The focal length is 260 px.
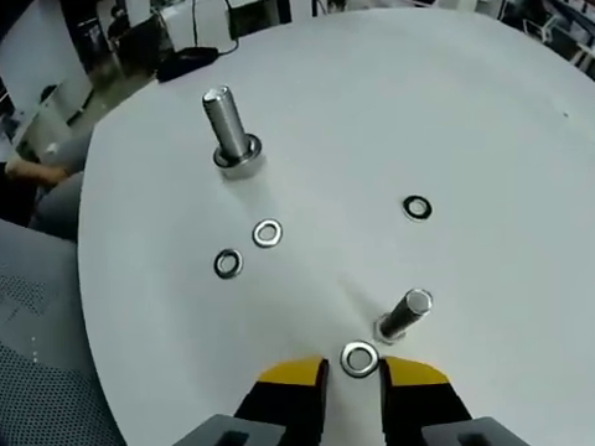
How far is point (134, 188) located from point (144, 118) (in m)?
0.14

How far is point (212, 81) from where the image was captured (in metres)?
0.30

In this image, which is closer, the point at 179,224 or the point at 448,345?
the point at 448,345

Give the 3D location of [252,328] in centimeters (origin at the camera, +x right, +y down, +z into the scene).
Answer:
(-2.6, 5.6, 13.2)

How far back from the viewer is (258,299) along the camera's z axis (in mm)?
140

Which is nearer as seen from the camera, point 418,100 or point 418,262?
point 418,262

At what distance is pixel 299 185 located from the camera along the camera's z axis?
0.18 meters

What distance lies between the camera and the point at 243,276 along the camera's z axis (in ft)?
0.49

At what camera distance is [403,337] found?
0.375ft

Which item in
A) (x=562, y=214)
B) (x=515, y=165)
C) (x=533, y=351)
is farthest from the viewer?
(x=515, y=165)

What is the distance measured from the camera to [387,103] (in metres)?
0.22

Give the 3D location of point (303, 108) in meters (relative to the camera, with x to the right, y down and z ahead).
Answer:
(0.002, -0.107, 0.228)

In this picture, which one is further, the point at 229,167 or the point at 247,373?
the point at 229,167

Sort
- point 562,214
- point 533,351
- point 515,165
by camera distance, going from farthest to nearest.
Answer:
point 515,165, point 562,214, point 533,351

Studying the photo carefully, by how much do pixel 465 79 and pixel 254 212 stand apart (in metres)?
0.30

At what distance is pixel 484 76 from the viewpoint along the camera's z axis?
0.25 meters

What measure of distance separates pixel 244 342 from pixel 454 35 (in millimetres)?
594

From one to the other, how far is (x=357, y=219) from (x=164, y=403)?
167mm

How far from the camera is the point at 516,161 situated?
16.5cm

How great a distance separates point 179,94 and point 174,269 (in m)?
0.26

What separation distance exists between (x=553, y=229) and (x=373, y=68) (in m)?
0.25

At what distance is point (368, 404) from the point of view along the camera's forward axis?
102 millimetres

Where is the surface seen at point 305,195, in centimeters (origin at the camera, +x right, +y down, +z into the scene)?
(0.5, -1.8, 17.3)
